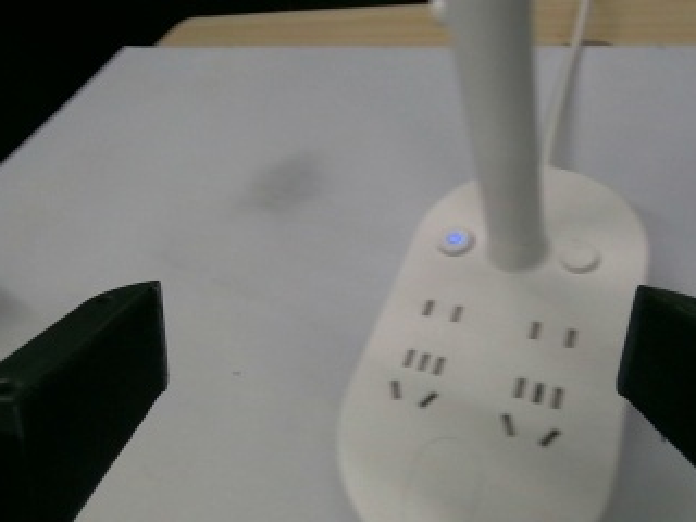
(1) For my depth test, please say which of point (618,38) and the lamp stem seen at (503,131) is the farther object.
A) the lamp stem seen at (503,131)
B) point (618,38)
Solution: B
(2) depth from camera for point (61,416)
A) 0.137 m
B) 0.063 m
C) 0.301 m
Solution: B
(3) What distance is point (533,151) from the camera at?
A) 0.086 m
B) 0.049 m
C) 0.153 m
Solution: C
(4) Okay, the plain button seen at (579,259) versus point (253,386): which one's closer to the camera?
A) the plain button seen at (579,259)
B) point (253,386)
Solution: A
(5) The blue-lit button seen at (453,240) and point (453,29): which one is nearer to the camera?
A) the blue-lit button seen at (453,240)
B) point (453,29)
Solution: B
